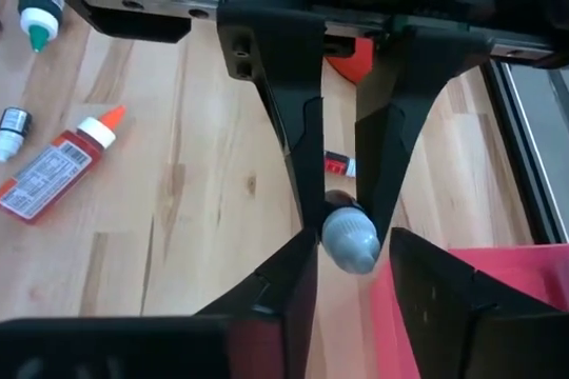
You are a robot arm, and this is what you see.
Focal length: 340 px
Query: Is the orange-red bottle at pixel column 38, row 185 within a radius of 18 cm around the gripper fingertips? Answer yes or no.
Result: no
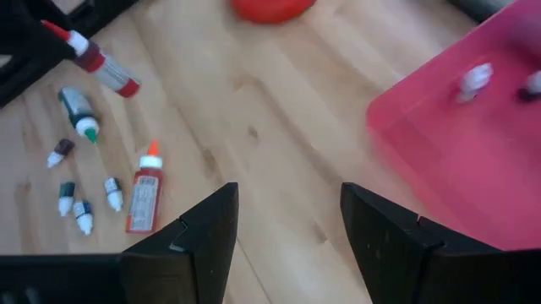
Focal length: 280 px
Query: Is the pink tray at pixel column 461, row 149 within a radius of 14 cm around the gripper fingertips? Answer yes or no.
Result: no
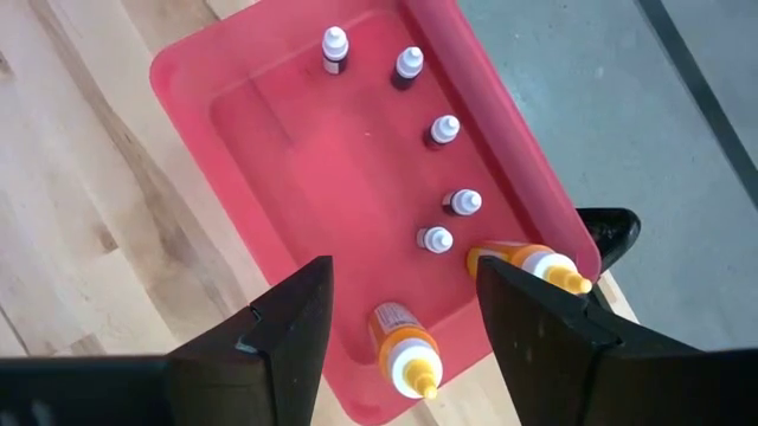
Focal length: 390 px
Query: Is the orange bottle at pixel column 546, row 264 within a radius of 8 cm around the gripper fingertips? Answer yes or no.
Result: no
